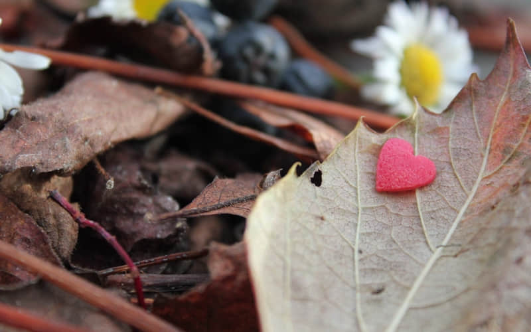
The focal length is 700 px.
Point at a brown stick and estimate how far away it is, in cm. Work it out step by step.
Position in the image: (247, 130)
Edges: (159, 93), (317, 158)
Span in pixels = √((317 − 159)² + (158 − 93)²) = 171 px
Real span ≈ 2.4 cm
Depth = focal length × real span / span in pixels = 700 × 2.4 / 171 = 9.8 cm
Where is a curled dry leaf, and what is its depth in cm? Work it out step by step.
Position in the image: (136, 42)
Edges: (68, 31), (202, 51)
Span in pixels = √((202 − 68)² + (51 − 31)²) = 135 px
Real span ≈ 2.1 cm
Depth = focal length × real span / span in pixels = 700 × 2.1 / 135 = 10.9 cm
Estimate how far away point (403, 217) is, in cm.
7.9
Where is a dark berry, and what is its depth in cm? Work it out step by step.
Position in the image: (254, 54)
Edges: (220, 46), (288, 62)
Span in pixels = √((288 − 220)² + (62 − 46)²) = 70 px
Real span ≈ 1.2 cm
Depth = focal length × real span / span in pixels = 700 × 1.2 / 70 = 12.0 cm
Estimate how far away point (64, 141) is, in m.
0.084
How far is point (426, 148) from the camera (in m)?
0.085
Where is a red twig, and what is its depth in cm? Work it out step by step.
Position in the image: (107, 238)
Edges: (55, 190), (145, 308)
Span in pixels = √((145 − 55)² + (308 − 190)²) = 148 px
Real span ≈ 1.6 cm
Depth = focal length × real span / span in pixels = 700 × 1.6 / 148 = 7.6 cm
